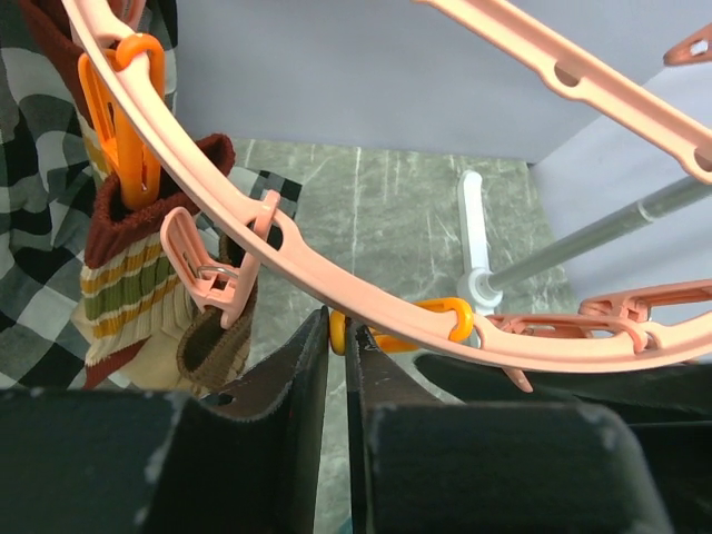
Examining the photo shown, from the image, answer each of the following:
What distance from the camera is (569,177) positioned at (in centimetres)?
72.1

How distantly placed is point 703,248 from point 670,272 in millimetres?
50

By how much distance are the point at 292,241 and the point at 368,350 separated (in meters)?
0.03

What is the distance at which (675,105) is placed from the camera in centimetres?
57.5

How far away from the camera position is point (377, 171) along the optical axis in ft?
2.00

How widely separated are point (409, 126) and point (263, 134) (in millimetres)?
198

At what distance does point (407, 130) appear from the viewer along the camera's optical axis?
60.5 cm

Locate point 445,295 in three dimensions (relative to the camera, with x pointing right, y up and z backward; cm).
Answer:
(12.1, -3.4, -58.3)

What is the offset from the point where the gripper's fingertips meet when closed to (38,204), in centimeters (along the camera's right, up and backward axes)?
(-23.1, 6.7, -17.3)

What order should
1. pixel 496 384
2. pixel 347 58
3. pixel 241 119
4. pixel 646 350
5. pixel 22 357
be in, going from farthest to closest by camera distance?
pixel 241 119 > pixel 347 58 > pixel 22 357 > pixel 496 384 > pixel 646 350

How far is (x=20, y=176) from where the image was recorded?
28.9cm

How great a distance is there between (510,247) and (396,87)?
0.30 meters

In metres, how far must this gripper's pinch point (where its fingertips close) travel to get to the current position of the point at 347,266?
0.39

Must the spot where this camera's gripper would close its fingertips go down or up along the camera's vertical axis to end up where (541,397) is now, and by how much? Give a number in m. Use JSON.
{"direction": "down", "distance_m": 0.034}

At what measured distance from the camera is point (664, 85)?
0.58 m

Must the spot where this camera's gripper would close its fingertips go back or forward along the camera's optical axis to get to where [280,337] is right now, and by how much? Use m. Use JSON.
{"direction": "forward", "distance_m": 0.325}

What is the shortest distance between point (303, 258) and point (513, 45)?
11.5 cm

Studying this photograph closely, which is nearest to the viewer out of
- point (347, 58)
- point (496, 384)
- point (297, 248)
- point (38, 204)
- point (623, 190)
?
point (297, 248)

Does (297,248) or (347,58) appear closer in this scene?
(297,248)

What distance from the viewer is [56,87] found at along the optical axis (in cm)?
27.8

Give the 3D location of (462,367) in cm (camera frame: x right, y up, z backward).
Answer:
(4.5, -4.1, -18.3)

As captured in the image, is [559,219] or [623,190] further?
[559,219]

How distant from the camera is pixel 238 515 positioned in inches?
1.98

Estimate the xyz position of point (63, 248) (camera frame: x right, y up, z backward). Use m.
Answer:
(-0.274, 0.020, -0.407)

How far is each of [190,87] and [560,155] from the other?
592mm

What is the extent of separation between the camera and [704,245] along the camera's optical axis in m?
0.55

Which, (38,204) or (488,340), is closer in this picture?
(488,340)
